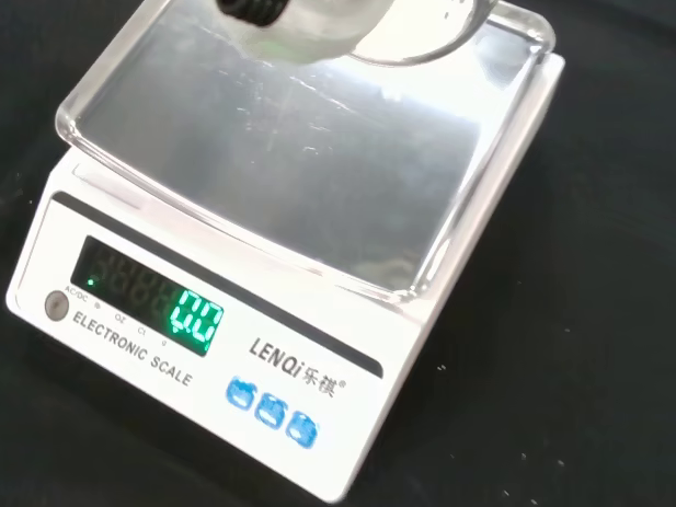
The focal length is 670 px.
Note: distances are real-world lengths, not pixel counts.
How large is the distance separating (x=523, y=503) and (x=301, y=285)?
14.2 centimetres

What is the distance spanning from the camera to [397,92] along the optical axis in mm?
306

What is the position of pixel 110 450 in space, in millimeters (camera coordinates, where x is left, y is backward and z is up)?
(108, -318, -94)

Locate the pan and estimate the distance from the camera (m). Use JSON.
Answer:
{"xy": [301, 141], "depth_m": 0.301}

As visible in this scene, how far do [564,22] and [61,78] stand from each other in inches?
11.93

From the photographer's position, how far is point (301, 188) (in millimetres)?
292

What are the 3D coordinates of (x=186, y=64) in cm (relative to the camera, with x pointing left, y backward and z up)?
(7.1, -31.7, 8.9)

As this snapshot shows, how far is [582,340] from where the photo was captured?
333 millimetres

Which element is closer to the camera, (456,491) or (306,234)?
(306,234)

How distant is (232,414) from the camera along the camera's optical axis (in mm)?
296

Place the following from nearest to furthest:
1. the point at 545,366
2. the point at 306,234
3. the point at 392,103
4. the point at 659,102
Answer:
the point at 306,234 < the point at 392,103 < the point at 545,366 < the point at 659,102

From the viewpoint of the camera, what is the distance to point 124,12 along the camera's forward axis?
0.419 metres

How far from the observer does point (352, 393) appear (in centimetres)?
28.1

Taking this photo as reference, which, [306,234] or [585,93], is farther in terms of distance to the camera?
[585,93]

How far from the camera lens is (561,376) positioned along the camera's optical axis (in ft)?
1.071

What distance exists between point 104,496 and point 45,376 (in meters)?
0.068

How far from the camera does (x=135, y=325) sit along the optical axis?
1.016ft
